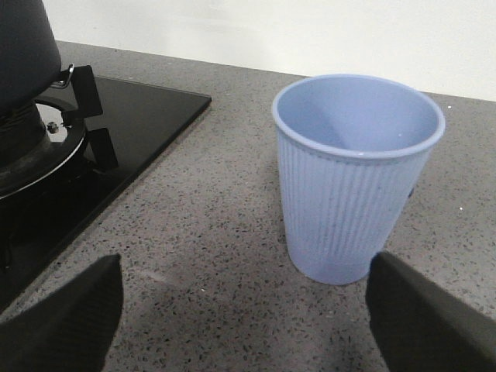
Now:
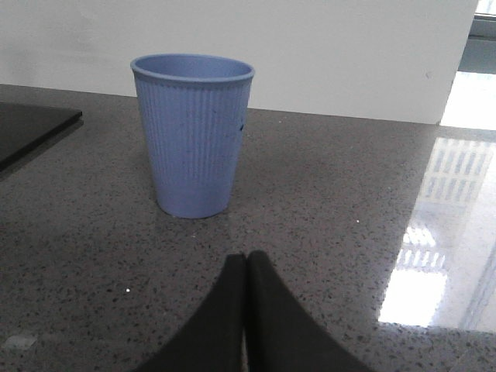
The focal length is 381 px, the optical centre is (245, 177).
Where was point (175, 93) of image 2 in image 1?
[328, 166]
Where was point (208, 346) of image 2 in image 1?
on the gripper
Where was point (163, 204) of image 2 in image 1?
[294, 260]
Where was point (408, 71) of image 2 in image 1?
out of view
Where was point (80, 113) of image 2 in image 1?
[209, 100]
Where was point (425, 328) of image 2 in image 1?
out of view
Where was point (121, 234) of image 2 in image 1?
[247, 298]
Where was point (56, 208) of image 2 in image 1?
[182, 246]
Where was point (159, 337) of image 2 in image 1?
out of view
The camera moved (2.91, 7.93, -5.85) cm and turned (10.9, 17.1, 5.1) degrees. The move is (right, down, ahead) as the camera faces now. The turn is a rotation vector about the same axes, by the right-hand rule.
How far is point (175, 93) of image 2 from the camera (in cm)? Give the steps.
In image 1: (328, 166)
Lens distortion: small
Without the rotation = (328, 166) rotated by (-10.9, -17.1, -5.1) degrees = (215, 237)
Shift in y = 237 - 93 = 144 px
Pixels from centre = 237 - 177 = 60 px
Depth = (focal length * move down - pixels from centre * move ahead) / shift = (381 * 7.93 - 60 * (-5.85)) / 144 = (3021.33 - (-351)) / 144 = 3372.33 / 144 = 23.4 cm
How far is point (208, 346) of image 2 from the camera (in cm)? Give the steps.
In image 1: it moves with the camera, so can't triangulate
Depth ≈ 6.7 cm
